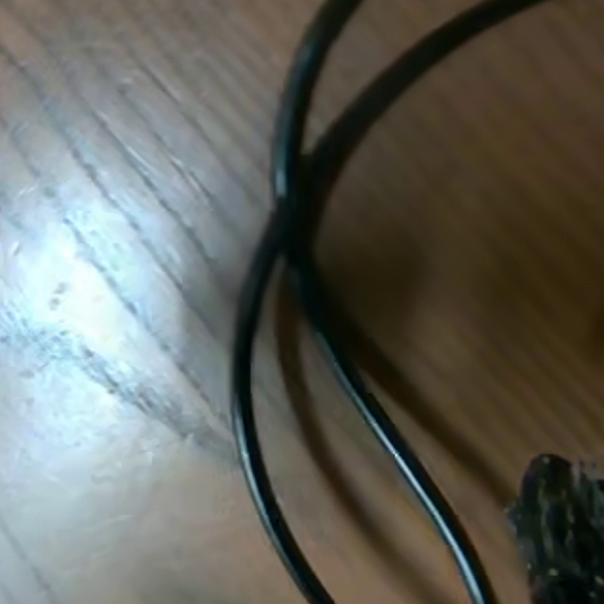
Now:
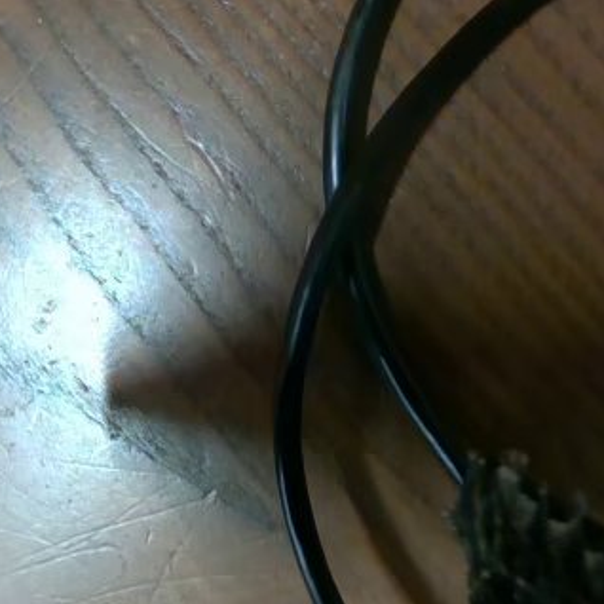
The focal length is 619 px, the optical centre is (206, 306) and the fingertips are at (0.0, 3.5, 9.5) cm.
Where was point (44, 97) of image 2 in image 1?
[57, 124]
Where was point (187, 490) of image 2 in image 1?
[169, 434]
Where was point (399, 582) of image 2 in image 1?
[338, 506]
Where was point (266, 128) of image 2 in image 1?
[230, 151]
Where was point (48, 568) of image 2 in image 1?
[59, 501]
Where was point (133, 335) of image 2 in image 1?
[127, 311]
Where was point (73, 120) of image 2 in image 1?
[79, 142]
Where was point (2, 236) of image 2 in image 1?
[24, 233]
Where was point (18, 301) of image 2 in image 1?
[36, 284]
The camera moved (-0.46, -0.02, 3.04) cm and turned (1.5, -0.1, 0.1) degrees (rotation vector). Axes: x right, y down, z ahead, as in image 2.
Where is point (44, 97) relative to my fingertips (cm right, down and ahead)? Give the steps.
Same point in image 1: (57, 124)
Lens distortion: small
With the camera's turn undone = (57, 124) rotated by (-1.5, 0.1, -0.1) degrees = (59, 142)
Disparity in y = 142 - 97 = 45 px
Pixels from centre = 142 - 306 = -164 px
Depth = (focal length * move down - pixels from centre * move ahead) / disparity = (619 * (-0.02) - (-164) * 3.04) / 45 = (-12.38 - (-498.56)) / 45 = 486.18 / 45 = 10.8 cm
Right of the camera = (x - centre x) * depth / focal length = (44 - 206) * 10.8 / 619 = -2.8 cm
Down from the camera = (y - centre y) * depth / focal length = (97 - 306) * 10.8 / 619 = -3.6 cm
Offset = (right, down, depth) - fingertips = (-2.8, -3.6, 10.8) - (0.0, 3.5, 9.5) = (-2.8, -7.1, 1.3) cm
Between the fingers? no
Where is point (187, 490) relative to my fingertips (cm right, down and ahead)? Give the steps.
Same point in image 1: (169, 434)
Lens distortion: small
With the camera's turn undone = (169, 434) rotated by (-1.5, 0.1, -0.1) degrees = (170, 451)
Disparity in y = 451 - 490 = -39 px
Pixels from centre = 451 - 306 = 145 px
Depth = (focal length * move down - pixels from centre * move ahead) / disparity = (619 * (-0.02) - 145 * 3.04) / (-39) = (-12.38 - 440.8) / (-39) = -453.18 / (-39) = 11.6 cm
Right of the camera = (x - centre x) * depth / focal length = (187 - 206) * 11.6 / 619 = -0.4 cm
Down from the camera = (y - centre y) * depth / focal length = (490 - 306) * 11.6 / 619 = 3.4 cm
Offset = (right, down, depth) - fingertips = (-0.4, 3.4, 11.6) - (0.0, 3.5, 9.5) = (-0.4, -0.1, 2.1) cm
Between the fingers? no
